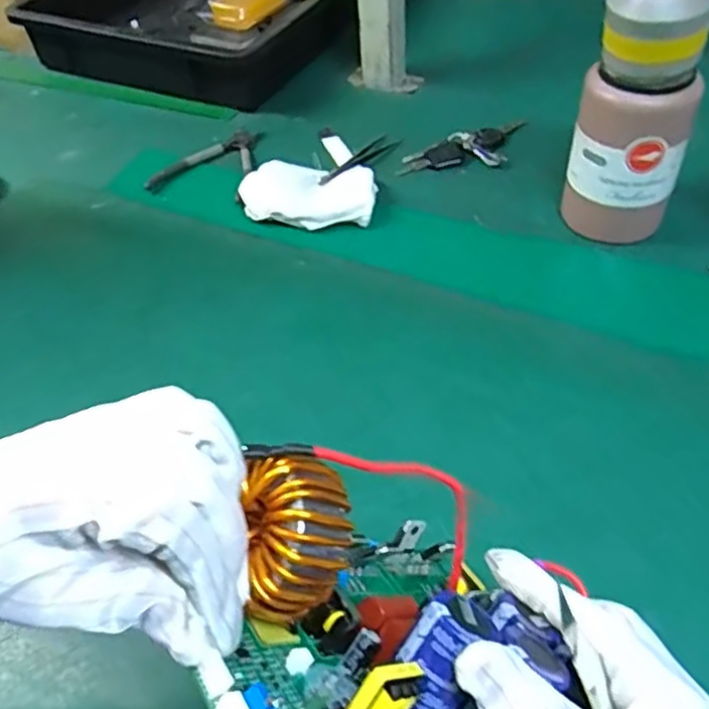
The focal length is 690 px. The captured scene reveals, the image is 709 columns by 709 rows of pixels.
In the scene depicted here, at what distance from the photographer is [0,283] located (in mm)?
623

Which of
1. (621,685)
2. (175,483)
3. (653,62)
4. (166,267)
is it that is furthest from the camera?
(166,267)

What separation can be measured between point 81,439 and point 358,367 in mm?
303

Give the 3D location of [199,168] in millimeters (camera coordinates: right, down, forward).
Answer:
(-162, -195, 720)

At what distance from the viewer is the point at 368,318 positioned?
1.846 feet

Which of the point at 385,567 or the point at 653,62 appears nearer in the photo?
the point at 385,567

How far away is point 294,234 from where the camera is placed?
0.640m

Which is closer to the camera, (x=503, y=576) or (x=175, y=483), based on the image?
(x=175, y=483)

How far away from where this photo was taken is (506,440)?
0.468 m

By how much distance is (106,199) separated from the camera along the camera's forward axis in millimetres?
689

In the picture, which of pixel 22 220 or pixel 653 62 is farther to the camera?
pixel 22 220

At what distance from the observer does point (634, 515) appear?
430 mm

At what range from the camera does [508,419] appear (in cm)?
47.8

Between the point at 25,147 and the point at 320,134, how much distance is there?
0.335 metres

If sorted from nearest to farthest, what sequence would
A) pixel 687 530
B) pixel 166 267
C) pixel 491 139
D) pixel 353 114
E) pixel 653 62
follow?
pixel 687 530 → pixel 653 62 → pixel 166 267 → pixel 491 139 → pixel 353 114

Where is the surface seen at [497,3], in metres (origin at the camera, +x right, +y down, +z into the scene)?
(0.210, -0.517, 1.011)

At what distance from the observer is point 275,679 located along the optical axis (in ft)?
0.832

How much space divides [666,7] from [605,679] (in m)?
0.448

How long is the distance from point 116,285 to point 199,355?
4.75 inches

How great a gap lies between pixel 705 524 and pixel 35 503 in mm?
385

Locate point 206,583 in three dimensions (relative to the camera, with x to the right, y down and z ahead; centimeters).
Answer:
(-5.0, 7.8, 23.2)

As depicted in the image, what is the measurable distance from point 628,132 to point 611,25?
3.14 inches

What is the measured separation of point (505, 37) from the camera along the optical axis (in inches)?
36.77
